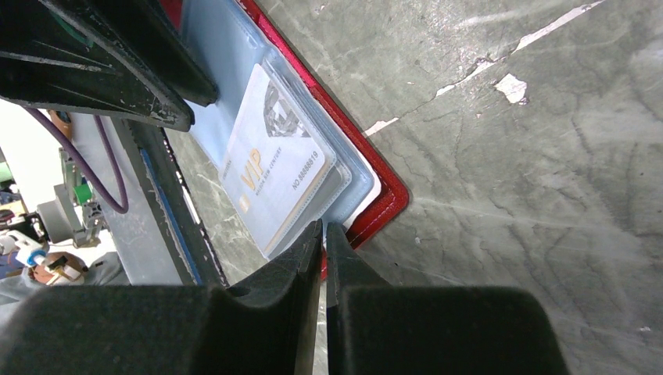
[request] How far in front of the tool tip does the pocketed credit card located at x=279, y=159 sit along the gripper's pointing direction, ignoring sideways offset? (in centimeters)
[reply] 2.4 centimeters.
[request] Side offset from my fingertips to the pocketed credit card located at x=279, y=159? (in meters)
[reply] 0.020 meters left.
